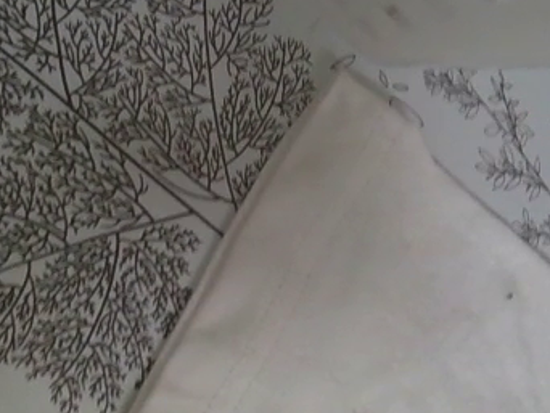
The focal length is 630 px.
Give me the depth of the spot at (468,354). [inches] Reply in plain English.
From the viewpoint of this photo, the spot at (468,354) is 6.6 inches away.
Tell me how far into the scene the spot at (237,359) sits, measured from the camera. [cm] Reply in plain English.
From the viewpoint of this photo, the spot at (237,359) is 14.0 centimeters away.
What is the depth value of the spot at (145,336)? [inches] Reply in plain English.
From the lens, the spot at (145,336) is about 5.3 inches away.
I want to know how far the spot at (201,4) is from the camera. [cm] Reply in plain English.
Looking through the camera, the spot at (201,4) is about 14.5 centimeters away.
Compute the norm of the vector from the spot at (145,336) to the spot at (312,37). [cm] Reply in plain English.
The distance of the spot at (145,336) from the spot at (312,37) is about 8.2 centimeters.
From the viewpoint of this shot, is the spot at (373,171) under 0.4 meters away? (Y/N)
Y.
